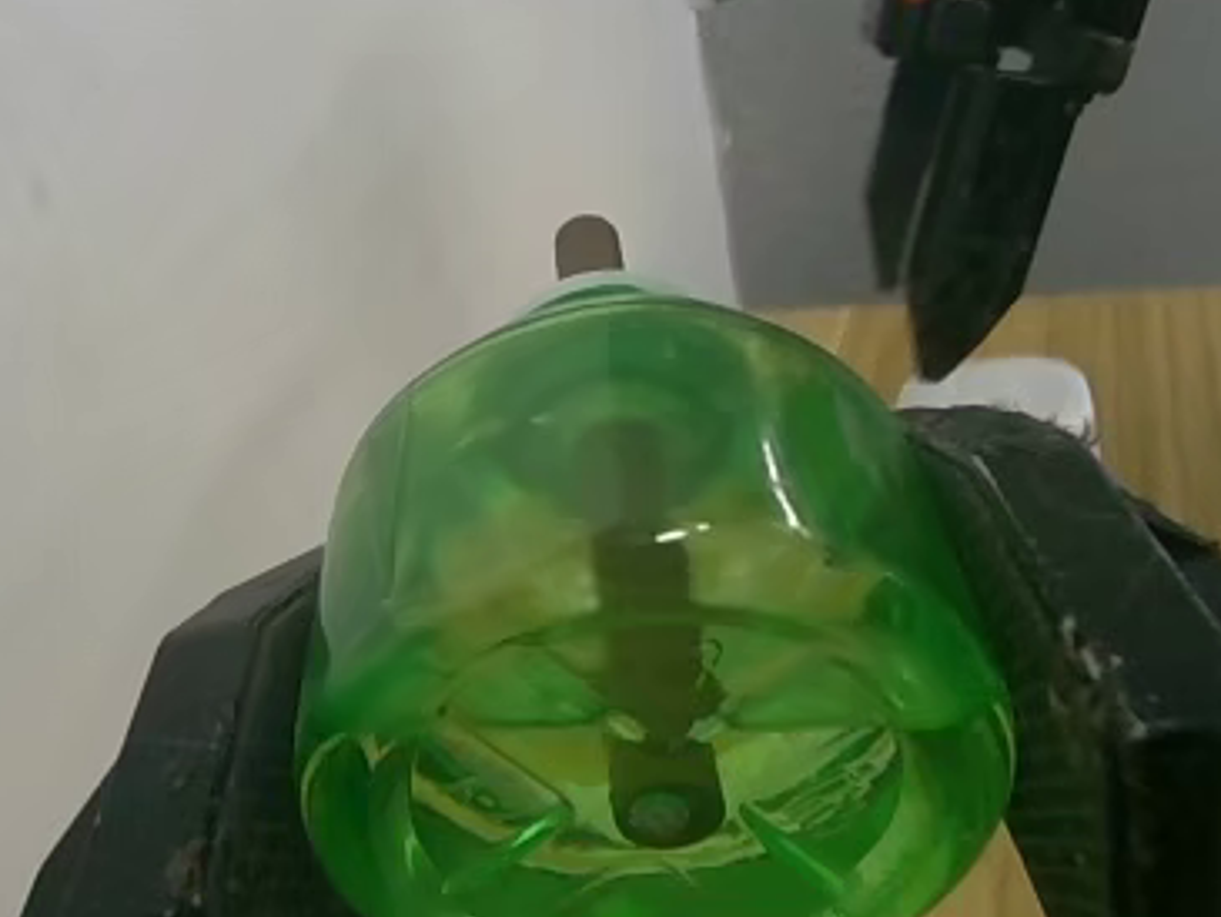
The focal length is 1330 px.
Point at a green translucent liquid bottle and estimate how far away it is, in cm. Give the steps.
Position in the image: (657, 734)
Edge pixels: (302, 784), (941, 537)
Span in the image = √((941 - 302)² + (784 - 537)²) = 685 px
Real span ≈ 4.2 cm
Depth = focal length · real span / span in the image = 1330 · 4.2 / 685 = 8.2 cm
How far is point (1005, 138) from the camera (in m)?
0.31
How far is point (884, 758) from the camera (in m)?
0.08
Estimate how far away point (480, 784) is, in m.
0.08
